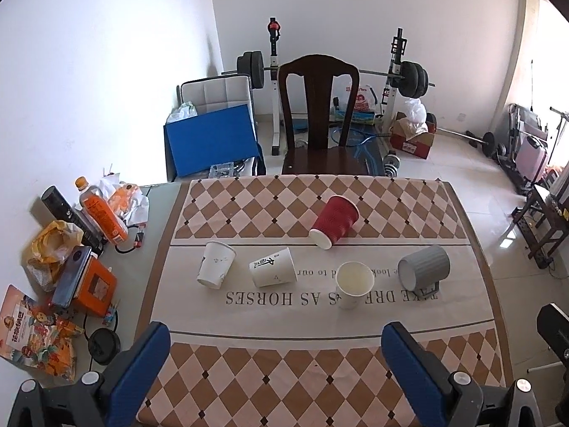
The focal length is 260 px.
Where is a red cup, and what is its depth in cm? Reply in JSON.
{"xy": [338, 216], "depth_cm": 57.5}
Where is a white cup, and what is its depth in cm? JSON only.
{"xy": [217, 257], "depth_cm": 54.2}
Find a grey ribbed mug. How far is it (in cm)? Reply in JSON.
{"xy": [422, 269], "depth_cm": 47.5}
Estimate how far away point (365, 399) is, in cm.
40.9
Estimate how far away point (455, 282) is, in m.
0.527
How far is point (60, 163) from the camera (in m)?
0.505
